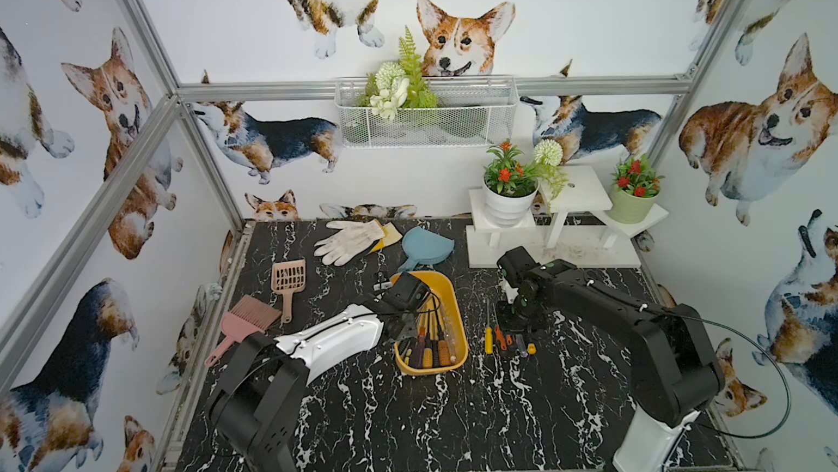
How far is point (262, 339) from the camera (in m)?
0.501
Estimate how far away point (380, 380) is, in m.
0.918
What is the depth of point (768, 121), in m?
0.783
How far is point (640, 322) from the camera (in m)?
0.522
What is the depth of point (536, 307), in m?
0.759
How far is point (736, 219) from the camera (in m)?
0.860
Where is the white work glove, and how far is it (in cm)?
(338, 248), 113.9 cm
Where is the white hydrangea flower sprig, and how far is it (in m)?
(549, 153), 0.899 m
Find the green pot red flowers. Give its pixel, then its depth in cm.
(635, 187), 93.5 cm
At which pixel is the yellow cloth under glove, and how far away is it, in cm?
(391, 235), 118.9 cm
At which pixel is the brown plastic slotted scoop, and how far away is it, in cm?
(286, 277), 110.6 cm
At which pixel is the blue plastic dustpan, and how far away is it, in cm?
(423, 247), 117.7 cm
